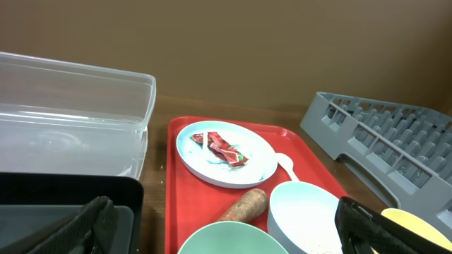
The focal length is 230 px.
Best lateral move for the gripper to clear the plate near column 242, row 177: left.
Relative to the gripper's fingertips, the more distant of the red plastic tray near column 200, row 200 and the red wrapper is the red wrapper.
Vertical direction in the photo, the mint green bowl near column 227, row 237 to the plate near column 242, row 177: up.
Pushing the mint green bowl near column 227, row 237 to the red wrapper moves it, in depth from the camera, farther
